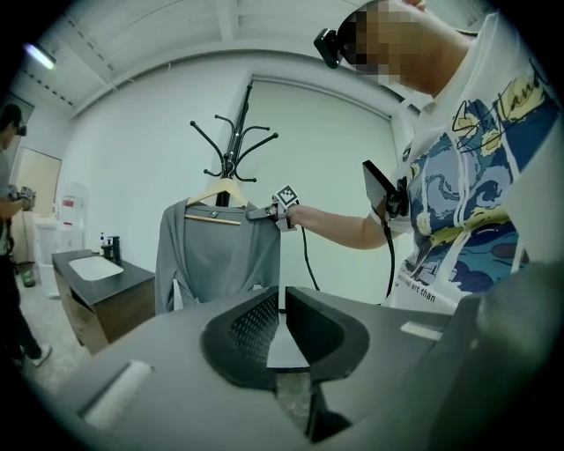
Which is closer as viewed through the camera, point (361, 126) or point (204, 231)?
point (204, 231)

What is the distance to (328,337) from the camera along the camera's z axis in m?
0.057

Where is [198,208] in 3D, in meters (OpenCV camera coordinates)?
(-0.301, -0.056, 0.430)

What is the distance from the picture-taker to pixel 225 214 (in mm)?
439

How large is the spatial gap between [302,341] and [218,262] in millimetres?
421

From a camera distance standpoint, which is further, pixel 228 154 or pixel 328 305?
pixel 228 154

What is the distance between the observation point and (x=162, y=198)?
65.7 centimetres

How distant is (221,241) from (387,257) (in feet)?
4.013

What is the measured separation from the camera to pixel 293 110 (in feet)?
2.959

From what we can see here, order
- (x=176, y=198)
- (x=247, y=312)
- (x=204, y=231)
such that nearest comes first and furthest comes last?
(x=247, y=312)
(x=204, y=231)
(x=176, y=198)

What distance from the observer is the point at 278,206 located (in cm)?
44.3

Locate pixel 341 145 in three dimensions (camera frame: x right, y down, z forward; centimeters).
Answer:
(47.7, -63.5, 93.8)

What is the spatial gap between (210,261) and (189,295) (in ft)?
0.536

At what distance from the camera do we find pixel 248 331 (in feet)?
0.218

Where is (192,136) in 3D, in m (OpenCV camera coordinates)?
(-0.600, -0.587, 0.691)

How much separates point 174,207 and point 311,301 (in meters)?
0.542

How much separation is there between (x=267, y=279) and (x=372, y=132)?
5.000ft

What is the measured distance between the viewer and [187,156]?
2.252 ft

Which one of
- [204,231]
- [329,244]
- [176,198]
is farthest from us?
[329,244]

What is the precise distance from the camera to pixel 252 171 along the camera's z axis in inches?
33.42

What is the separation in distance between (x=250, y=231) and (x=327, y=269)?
0.662 meters

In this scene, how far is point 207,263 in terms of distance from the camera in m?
0.419

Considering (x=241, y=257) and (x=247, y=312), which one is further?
(x=241, y=257)
